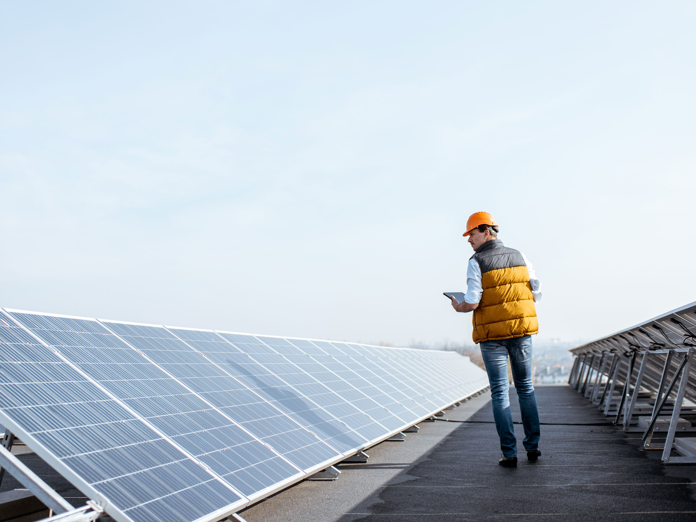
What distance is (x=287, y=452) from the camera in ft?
19.6

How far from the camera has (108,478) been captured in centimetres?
393

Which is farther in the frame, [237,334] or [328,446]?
[237,334]

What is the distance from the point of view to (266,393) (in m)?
7.49

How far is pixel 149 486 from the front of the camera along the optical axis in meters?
4.12

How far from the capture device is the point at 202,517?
159 inches

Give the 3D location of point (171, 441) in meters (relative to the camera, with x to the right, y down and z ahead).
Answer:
(-1.37, 1.40, 4.88)

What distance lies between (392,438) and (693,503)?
5.23 m

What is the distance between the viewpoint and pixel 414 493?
5.73m

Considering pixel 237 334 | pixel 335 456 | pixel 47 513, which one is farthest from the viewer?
pixel 237 334

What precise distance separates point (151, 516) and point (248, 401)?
10.1 feet

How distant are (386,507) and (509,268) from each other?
3.26 meters

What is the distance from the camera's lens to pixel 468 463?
7.34 m

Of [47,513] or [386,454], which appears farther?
[386,454]

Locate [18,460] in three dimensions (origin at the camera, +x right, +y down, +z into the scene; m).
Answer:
(-1.83, 1.11, 3.51)

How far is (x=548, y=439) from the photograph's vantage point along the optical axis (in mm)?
9697

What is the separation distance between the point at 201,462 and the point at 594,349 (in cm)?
1857

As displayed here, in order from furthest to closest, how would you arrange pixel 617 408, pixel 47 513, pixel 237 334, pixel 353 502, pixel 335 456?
pixel 617 408, pixel 237 334, pixel 335 456, pixel 353 502, pixel 47 513

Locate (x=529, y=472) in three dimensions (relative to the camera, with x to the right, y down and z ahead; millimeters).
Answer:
(1897, 2207, 6610)

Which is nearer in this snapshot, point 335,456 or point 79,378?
point 79,378

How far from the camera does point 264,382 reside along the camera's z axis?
7981 millimetres

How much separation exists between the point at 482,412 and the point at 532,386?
8.84 metres

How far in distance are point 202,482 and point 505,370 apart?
408 cm
